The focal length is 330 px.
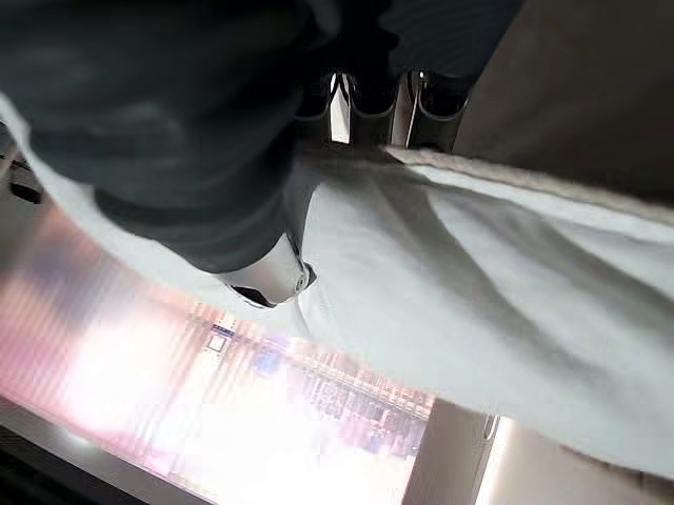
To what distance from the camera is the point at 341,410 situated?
5.935ft

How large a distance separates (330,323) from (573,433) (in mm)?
90

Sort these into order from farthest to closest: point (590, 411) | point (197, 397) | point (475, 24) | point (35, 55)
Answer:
1. point (197, 397)
2. point (590, 411)
3. point (475, 24)
4. point (35, 55)

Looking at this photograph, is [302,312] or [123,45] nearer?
[123,45]

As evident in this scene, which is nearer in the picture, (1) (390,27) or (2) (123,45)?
(2) (123,45)

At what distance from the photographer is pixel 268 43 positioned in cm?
6.6

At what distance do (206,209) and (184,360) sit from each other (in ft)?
6.055

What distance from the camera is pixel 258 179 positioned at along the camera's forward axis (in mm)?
85

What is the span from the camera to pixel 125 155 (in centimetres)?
6.9

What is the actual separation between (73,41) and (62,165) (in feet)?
0.100

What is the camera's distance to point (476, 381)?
0.358ft

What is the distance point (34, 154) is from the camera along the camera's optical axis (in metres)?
0.073

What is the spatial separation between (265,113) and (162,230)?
4.1 cm

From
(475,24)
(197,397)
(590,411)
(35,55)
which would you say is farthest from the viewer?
(197,397)

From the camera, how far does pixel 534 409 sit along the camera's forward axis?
0.352 ft

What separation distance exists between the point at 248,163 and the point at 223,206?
0.042ft

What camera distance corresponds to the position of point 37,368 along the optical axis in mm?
1655

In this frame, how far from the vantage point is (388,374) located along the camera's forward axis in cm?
13.5

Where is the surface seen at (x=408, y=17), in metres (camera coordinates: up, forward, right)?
(0.060, 0.080, 0.021)

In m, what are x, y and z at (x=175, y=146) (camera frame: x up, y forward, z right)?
(0.025, 0.068, -0.030)

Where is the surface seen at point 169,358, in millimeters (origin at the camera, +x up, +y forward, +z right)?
(-468, 1720, -783)

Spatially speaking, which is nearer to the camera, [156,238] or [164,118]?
[164,118]
